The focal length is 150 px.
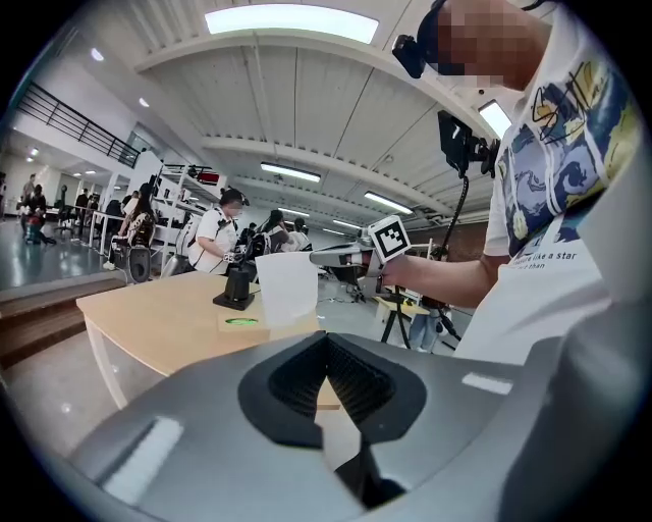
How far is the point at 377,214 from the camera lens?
15.589ft

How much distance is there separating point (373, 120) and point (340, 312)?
3293 millimetres

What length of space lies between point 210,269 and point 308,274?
1444 millimetres

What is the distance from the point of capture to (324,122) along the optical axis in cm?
171.8

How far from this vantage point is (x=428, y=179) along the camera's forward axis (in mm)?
2356

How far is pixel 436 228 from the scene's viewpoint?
352.8 cm

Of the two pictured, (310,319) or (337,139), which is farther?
(337,139)

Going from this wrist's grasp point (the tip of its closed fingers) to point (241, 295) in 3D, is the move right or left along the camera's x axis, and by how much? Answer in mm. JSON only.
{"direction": "left", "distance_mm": 446}

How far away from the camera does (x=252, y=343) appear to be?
0.430 metres

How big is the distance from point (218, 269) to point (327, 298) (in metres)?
2.962

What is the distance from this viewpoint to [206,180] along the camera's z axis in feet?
17.931

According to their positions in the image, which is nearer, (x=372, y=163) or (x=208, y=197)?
(x=372, y=163)

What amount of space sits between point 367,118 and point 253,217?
16.295ft

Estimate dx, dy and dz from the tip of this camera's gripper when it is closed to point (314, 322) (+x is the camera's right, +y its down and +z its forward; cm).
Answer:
(-6.5, 27.7, 65.6)

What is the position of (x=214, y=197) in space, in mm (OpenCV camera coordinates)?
(-2398, -1348, 2783)

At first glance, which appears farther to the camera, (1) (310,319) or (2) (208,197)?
(2) (208,197)

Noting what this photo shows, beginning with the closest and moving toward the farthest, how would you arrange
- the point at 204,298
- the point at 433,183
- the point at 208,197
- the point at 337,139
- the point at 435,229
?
the point at 204,298 < the point at 337,139 < the point at 433,183 < the point at 208,197 < the point at 435,229

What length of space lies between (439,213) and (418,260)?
160.11 inches

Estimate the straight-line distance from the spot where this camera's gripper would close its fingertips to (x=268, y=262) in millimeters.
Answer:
238

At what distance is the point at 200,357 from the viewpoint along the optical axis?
0.326m

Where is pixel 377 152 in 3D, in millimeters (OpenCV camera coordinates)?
(834, -1709, 2097)

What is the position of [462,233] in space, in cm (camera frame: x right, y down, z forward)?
(309.4, -57.5, 278.3)

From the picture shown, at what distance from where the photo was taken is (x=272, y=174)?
143.08 inches

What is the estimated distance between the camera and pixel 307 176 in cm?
270.3

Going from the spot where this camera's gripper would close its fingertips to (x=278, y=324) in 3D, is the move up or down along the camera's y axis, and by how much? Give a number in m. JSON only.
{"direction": "down", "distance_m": 0.091}

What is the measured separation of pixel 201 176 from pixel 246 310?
8.139 metres

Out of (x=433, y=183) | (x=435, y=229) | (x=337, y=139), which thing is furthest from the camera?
(x=435, y=229)
